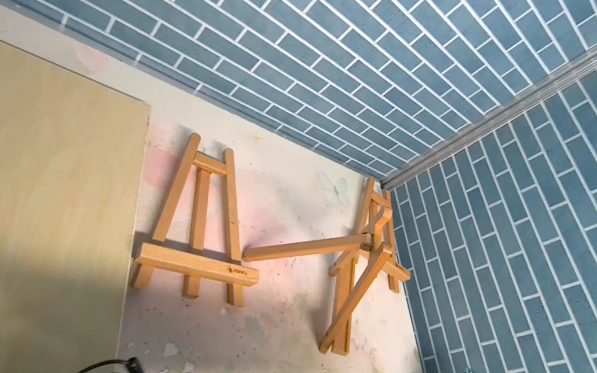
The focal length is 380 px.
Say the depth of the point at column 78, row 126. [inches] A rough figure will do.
23 in
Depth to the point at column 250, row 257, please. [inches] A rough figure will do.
27 in
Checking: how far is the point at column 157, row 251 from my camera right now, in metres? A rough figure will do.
0.54 m
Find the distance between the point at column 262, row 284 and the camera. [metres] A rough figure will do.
0.69 m
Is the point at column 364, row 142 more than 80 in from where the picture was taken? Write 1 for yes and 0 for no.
0
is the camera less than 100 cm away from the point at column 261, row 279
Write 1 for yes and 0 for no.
1
